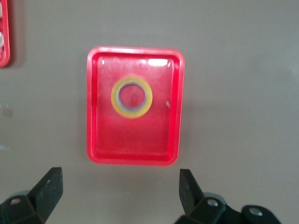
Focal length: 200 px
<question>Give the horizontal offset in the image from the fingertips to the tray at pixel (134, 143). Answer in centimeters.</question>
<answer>Right by 1.1 centimeters</answer>
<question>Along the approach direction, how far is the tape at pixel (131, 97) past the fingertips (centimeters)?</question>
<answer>Around 42.6 centimeters</answer>
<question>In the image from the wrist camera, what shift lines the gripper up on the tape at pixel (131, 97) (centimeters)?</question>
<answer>Right by 0.1 centimeters; up by 2.1 centimeters</answer>
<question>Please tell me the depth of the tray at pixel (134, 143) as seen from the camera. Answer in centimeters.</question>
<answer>Around 60.3 centimeters</answer>
